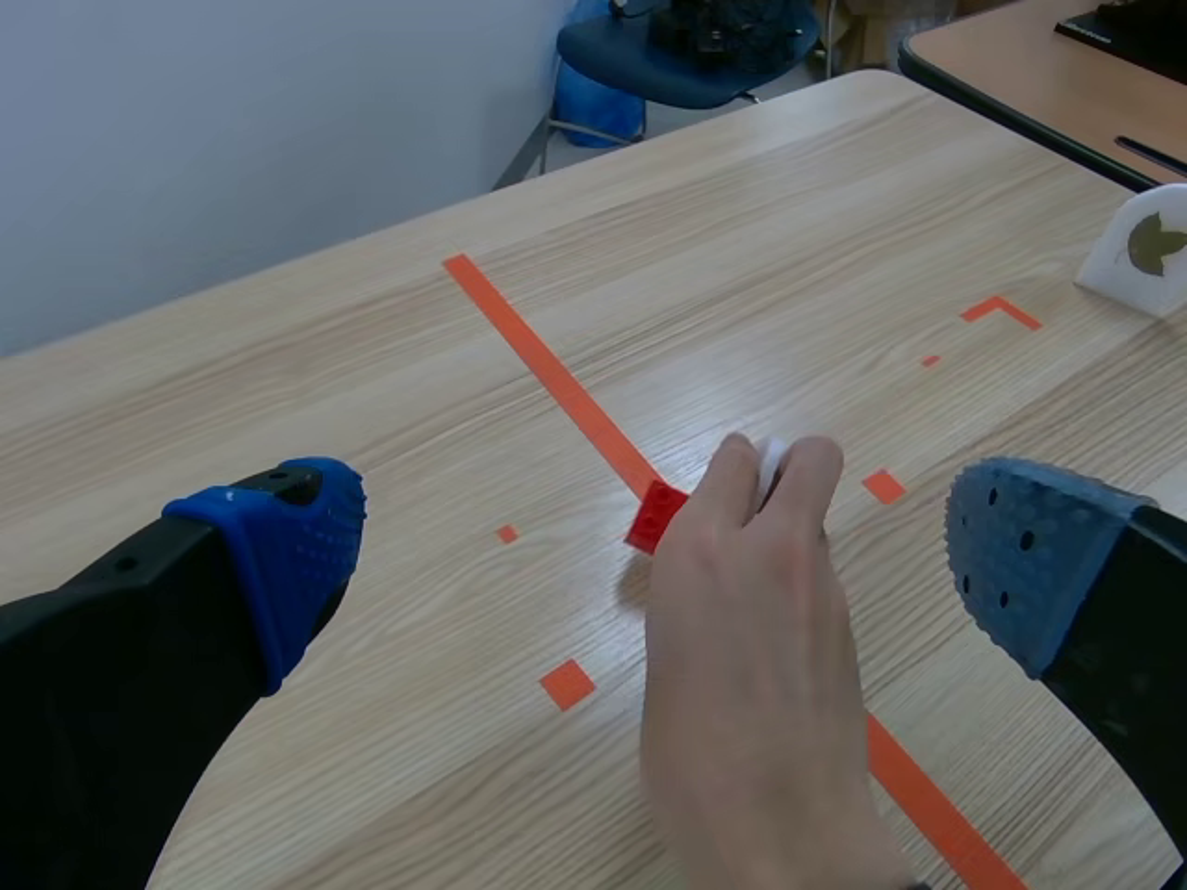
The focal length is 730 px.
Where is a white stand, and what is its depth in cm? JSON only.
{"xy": [1135, 267], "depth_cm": 51.4}
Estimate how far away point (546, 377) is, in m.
0.471
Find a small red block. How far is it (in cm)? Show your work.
Pixel: (640, 536)
Endpoints: (639, 547), (671, 488)
Apparent size = √((671 - 639)² + (547 - 488)²) = 67 px
Physical size ≈ 3.5 cm
Depth = focal length × physical size / apparent size = 730 × 3.5 / 67 = 38.1 cm
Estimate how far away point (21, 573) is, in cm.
37.6
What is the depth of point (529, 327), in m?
0.501
